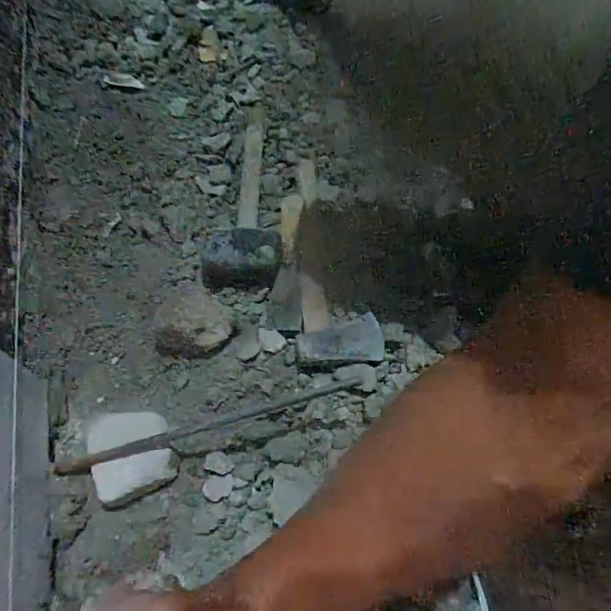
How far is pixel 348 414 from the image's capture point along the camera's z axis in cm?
48.6

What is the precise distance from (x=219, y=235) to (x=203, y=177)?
17.3 centimetres

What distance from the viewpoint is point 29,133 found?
25.75 inches

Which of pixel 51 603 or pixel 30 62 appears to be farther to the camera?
pixel 30 62

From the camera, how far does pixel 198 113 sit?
739mm

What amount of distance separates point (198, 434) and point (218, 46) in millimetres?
684

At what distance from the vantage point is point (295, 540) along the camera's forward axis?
16.73 inches

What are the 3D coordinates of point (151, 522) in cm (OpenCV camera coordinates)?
(-15.1, 21.2, 43.6)

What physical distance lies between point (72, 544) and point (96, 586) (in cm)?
4.6

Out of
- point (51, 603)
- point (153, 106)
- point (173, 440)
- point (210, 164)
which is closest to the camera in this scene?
point (51, 603)

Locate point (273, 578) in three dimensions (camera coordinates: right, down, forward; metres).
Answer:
(-0.029, 0.247, 0.404)

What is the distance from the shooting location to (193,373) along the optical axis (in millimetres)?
517

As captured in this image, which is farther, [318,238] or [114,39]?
[114,39]

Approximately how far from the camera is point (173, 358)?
0.54 metres

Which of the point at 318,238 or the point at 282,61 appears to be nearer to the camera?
the point at 318,238

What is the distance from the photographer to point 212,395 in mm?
498

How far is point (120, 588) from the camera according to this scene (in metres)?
0.40

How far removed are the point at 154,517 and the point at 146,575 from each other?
0.163 ft

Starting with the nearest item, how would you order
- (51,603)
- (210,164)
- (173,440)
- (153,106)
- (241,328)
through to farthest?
(51,603), (173,440), (241,328), (210,164), (153,106)

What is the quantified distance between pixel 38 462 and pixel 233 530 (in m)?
0.20

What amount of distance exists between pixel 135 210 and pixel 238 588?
1.595 feet

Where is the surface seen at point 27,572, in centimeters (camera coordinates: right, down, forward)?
(-24.8, 23.8, 39.8)

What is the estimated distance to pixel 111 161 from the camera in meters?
0.69
